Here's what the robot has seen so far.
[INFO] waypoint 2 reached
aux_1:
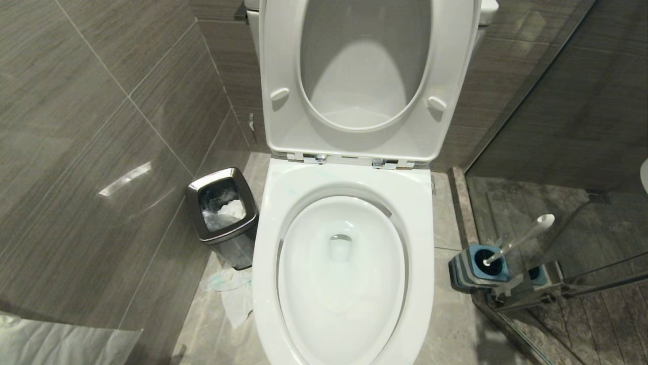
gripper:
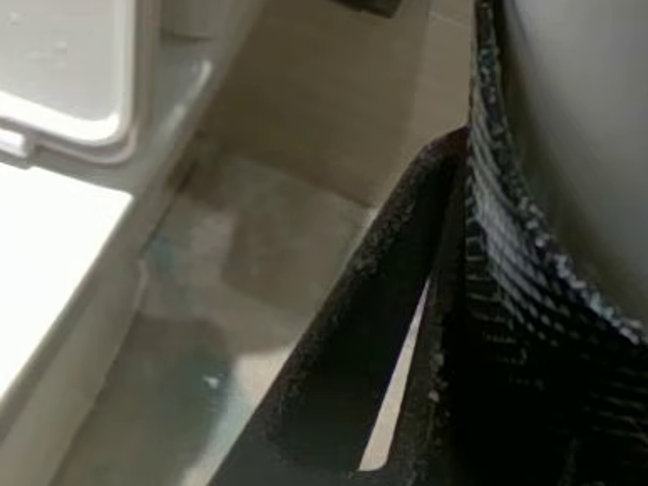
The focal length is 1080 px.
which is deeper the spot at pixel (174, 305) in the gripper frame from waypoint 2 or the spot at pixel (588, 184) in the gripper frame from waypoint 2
the spot at pixel (174, 305) in the gripper frame from waypoint 2
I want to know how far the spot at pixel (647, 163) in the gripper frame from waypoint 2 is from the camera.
62 mm
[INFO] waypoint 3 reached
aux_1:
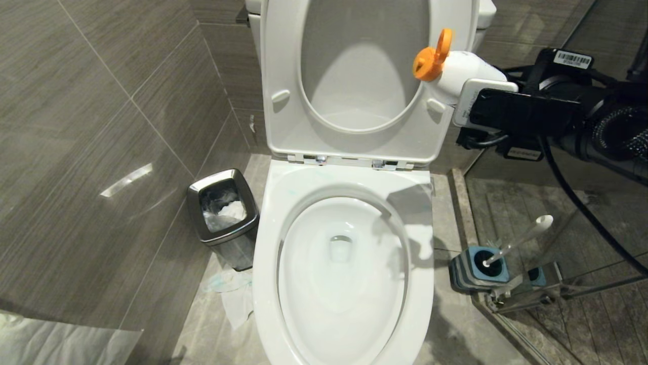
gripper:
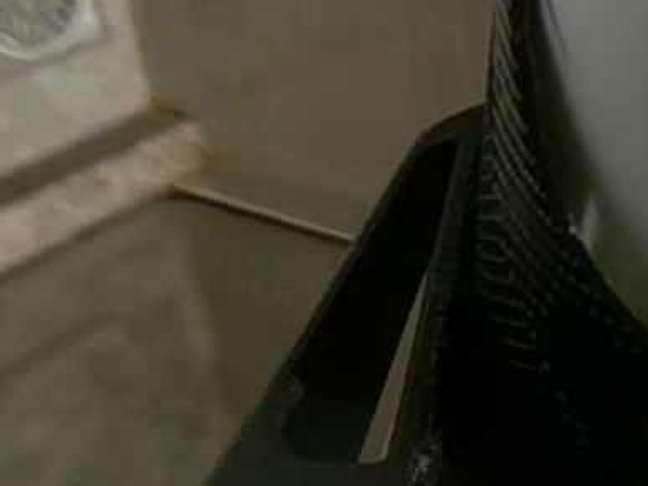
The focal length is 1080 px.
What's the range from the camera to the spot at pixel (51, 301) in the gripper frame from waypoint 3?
828 mm
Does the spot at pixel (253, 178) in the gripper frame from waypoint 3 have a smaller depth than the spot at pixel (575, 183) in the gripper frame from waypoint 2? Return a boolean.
false
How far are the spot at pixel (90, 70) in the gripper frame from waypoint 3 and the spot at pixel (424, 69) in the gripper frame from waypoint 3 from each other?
294 mm
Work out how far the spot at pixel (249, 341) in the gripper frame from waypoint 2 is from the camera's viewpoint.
1016 mm
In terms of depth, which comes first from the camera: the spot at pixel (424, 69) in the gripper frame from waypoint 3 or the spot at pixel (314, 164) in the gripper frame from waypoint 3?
the spot at pixel (424, 69) in the gripper frame from waypoint 3
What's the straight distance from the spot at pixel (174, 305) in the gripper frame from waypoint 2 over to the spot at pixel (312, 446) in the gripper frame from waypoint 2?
951 mm
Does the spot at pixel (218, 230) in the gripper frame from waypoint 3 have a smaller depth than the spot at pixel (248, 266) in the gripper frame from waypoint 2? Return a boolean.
true
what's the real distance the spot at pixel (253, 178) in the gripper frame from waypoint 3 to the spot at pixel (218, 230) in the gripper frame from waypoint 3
47 mm
